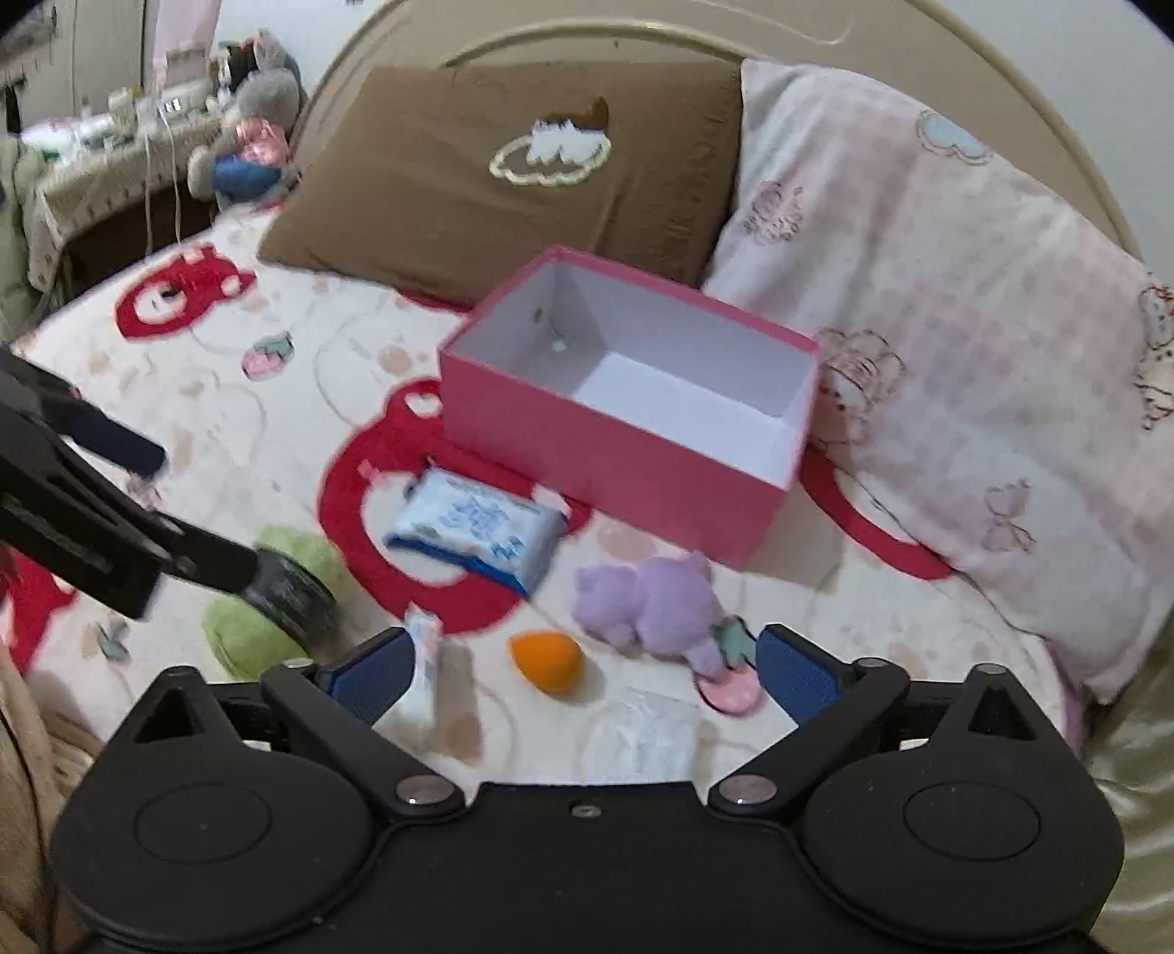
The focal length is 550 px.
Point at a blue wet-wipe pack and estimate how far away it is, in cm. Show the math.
Position in the image: (462, 521)
Edge pixels: (405, 503), (552, 556)
Size in pixels = sqrt((552 - 405)^2 + (556 - 503)^2) = 156 px
Real size: about 12.4 cm
Depth = focal length * real size / size in pixels = 550 * 12.4 / 156 = 43.7 cm
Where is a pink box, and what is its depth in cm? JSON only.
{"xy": [637, 395], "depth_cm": 54.3}
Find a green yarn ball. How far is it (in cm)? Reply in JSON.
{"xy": [246, 643], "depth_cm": 28.2}
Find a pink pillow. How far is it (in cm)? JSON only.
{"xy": [996, 395], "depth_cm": 39.5}
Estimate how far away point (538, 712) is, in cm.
34.7
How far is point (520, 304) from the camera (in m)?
0.489
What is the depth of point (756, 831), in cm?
5.1
